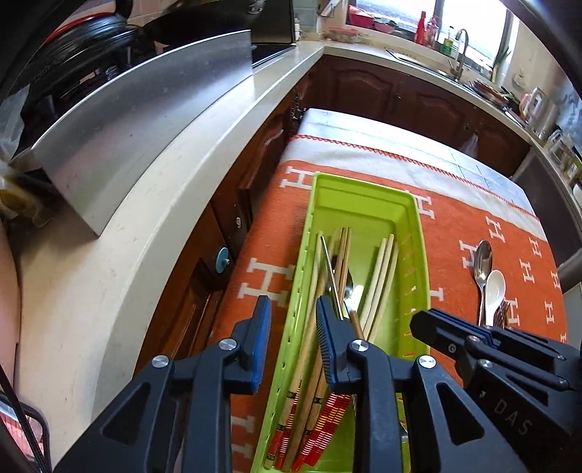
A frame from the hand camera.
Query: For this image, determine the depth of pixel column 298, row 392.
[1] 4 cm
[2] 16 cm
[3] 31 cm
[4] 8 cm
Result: [2]
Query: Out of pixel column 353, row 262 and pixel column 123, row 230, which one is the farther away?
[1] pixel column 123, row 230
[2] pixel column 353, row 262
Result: [2]
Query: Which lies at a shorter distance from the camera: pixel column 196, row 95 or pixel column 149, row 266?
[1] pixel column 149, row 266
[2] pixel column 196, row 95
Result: [1]
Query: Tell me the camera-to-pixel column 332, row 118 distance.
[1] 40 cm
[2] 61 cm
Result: [1]
